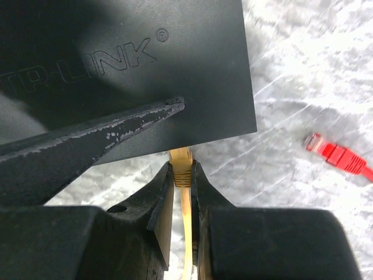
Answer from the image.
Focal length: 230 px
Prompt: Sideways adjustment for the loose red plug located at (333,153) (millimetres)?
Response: Probably 90 mm to the right.

